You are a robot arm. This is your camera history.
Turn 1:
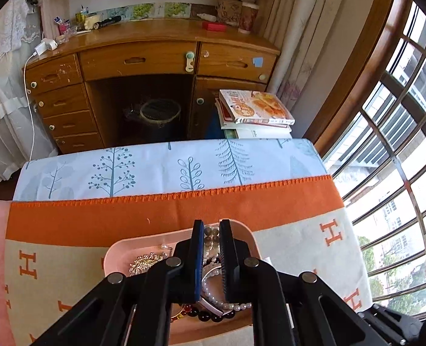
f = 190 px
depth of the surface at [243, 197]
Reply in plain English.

Along the camera's viewing axis, the surface at [243, 197] is 29.1 cm out.

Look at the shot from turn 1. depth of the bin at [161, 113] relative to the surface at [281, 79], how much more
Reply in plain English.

Behind the surface at [281, 79], at a greater camera distance, sits the bin at [161, 113], by 26.2 cm.

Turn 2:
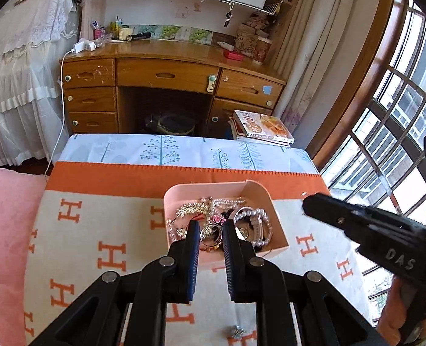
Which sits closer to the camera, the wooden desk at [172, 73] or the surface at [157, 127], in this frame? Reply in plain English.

The nearer to the camera, of the wooden desk at [172, 73] and the surface at [157, 127], is the wooden desk at [172, 73].

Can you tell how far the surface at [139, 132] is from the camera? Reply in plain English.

Looking through the camera, the surface at [139, 132] is about 116.2 cm away.

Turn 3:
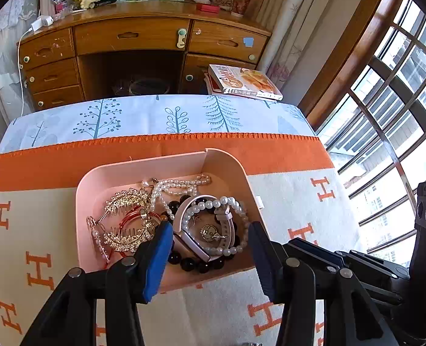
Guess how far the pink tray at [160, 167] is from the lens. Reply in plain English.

From the look of it, the pink tray at [160, 167] is 20.3 cm from the camera.

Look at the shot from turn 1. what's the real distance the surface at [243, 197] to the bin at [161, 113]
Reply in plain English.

The Euclidean distance from the surface at [243, 197] to the bin at [161, 113] measures 88.4 cm.

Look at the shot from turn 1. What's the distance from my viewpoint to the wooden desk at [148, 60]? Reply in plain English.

Seen from the camera, the wooden desk at [148, 60] lies at a depth of 61.6 cm.

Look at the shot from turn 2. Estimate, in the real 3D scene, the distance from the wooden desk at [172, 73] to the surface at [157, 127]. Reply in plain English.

As the crow flies, the wooden desk at [172, 73] to the surface at [157, 127] is 43.0 cm.

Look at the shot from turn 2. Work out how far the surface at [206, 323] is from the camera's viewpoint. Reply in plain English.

Relative to the camera, the surface at [206, 323] sits at a depth of 19.8 cm.

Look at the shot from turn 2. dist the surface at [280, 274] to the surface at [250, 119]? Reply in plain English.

The straight-line distance between the surface at [280, 274] and the surface at [250, 119] is 76.6 cm.

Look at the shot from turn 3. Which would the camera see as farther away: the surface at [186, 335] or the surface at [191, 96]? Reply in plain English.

Between the surface at [186, 335] and the surface at [191, 96], the greater distance from the camera belongs to the surface at [191, 96].

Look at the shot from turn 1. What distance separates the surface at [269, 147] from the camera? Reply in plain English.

The distance from the camera to the surface at [269, 147] is 36.9 cm.

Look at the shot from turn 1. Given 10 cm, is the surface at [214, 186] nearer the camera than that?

No

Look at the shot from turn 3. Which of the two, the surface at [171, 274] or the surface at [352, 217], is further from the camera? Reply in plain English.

Of the two, the surface at [171, 274] and the surface at [352, 217], the farther is the surface at [352, 217].

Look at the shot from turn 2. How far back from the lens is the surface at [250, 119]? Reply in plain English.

The depth of the surface at [250, 119] is 77.1 cm.

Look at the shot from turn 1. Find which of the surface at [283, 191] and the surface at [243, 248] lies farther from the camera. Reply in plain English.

Between the surface at [283, 191] and the surface at [243, 248], the more distant from the lens is the surface at [283, 191].

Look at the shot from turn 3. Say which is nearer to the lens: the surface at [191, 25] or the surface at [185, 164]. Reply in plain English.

The nearer to the camera, of the surface at [191, 25] and the surface at [185, 164], is the surface at [185, 164].

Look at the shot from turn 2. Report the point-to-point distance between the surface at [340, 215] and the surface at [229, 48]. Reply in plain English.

The real-world distance between the surface at [340, 215] and the surface at [229, 48] is approximately 124.3 cm.

